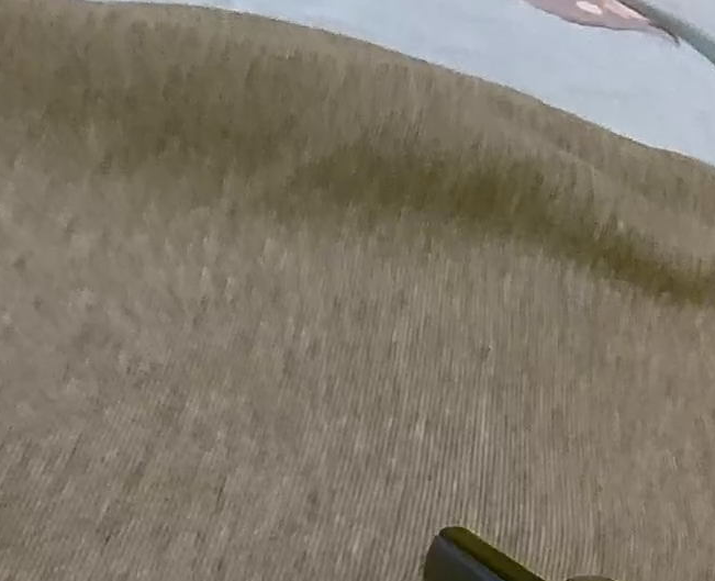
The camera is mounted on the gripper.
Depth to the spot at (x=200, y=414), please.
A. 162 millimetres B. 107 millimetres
A
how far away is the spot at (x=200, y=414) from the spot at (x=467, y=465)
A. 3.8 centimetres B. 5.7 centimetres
B
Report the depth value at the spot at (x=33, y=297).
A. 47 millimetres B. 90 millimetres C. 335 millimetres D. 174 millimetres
D
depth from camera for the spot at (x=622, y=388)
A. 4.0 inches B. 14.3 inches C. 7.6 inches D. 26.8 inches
C
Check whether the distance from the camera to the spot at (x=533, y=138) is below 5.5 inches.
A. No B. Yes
A
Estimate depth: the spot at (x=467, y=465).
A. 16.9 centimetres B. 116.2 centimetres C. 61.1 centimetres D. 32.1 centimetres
A
